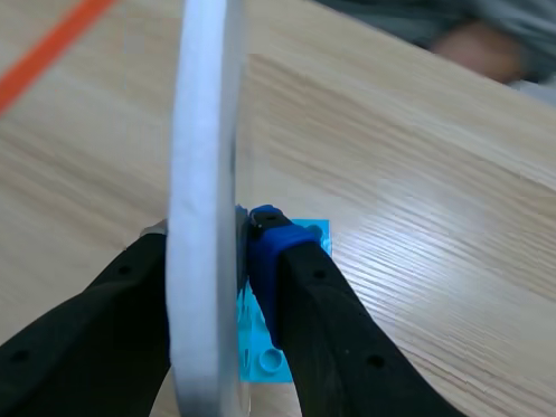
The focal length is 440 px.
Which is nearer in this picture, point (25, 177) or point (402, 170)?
point (25, 177)

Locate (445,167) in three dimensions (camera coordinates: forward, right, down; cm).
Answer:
(29.5, 11.3, -2.8)

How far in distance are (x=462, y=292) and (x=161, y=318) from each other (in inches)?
8.27

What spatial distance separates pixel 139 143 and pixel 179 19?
0.111 meters

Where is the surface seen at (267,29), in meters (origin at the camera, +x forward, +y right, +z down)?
(0.329, -0.008, -0.134)

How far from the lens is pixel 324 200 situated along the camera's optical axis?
0.272 m

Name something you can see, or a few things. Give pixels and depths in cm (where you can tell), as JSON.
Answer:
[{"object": "cyan brick", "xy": [270, 361]}, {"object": "leaf card", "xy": [205, 171], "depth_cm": 6.9}]

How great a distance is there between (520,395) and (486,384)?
0.066ft

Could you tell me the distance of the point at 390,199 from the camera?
279 mm

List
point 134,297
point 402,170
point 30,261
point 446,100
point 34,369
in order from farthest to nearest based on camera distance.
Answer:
1. point 446,100
2. point 402,170
3. point 30,261
4. point 134,297
5. point 34,369

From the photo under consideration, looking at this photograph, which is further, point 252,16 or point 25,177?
point 252,16

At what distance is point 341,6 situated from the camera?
40.5 centimetres

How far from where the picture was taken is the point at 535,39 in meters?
0.436

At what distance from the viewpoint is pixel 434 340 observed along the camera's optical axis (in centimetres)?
24.3

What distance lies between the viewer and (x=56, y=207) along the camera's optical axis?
248 mm

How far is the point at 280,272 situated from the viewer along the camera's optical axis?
0.336ft

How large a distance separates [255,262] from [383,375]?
0.055m

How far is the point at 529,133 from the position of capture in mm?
317
